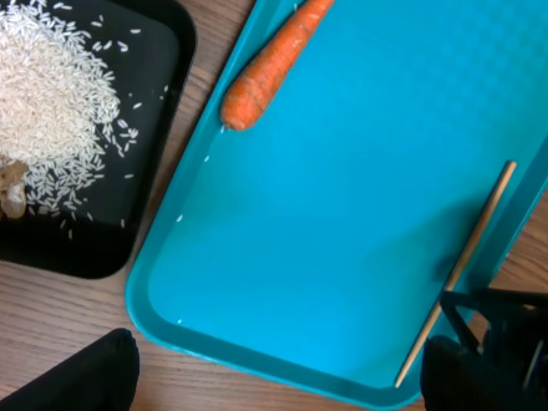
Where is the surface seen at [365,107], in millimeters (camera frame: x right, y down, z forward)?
(73, -78, 324)

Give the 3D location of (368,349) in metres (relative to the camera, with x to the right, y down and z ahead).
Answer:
(0.089, 0.136, 0.380)

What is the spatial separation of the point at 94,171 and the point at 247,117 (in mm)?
115

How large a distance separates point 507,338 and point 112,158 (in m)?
0.308

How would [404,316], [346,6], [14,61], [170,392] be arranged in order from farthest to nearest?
[404,316], [170,392], [346,6], [14,61]

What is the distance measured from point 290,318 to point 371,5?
263mm

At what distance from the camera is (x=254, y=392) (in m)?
0.365

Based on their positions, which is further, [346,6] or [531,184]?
[531,184]

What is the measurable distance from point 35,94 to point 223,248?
169 mm

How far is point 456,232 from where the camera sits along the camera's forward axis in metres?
0.372

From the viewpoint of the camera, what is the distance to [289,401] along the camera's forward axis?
0.375m

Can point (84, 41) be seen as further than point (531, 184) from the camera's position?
No

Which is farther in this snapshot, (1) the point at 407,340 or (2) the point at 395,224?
(1) the point at 407,340

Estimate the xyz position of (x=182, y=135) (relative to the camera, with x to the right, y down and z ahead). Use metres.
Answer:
(-0.067, -0.052, 0.299)

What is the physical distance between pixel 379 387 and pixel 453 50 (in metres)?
0.317

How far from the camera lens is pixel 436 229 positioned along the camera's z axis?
0.366m

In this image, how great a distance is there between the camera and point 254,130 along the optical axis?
30.8 cm

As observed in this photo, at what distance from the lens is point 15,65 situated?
26.1 cm

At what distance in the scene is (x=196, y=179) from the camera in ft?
1.007

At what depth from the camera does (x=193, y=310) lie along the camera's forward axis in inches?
13.09

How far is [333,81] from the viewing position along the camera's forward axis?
1.026 ft

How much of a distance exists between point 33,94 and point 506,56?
36.8 centimetres

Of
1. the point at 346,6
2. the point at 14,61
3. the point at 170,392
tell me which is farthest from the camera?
the point at 170,392
